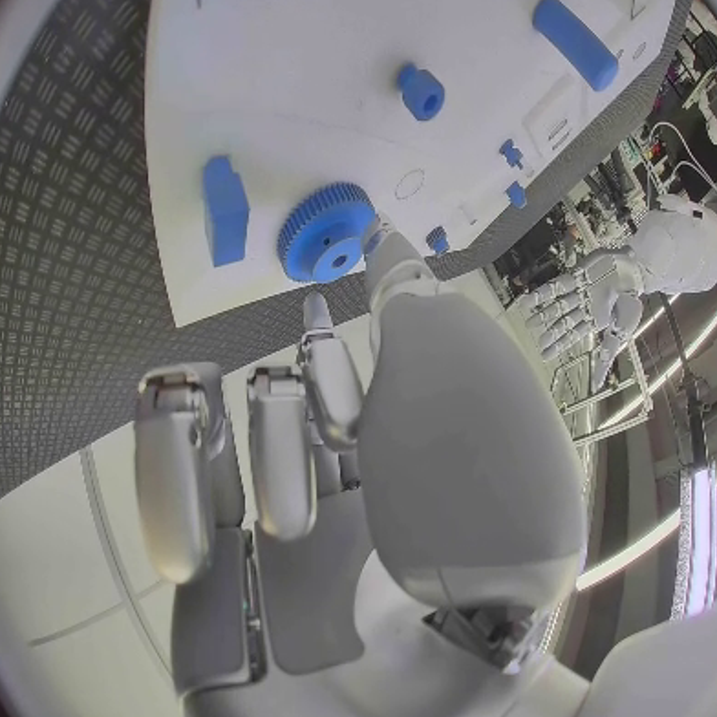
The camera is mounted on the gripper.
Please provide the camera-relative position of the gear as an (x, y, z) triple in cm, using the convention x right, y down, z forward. (-2.7, -4.6, 12.2)
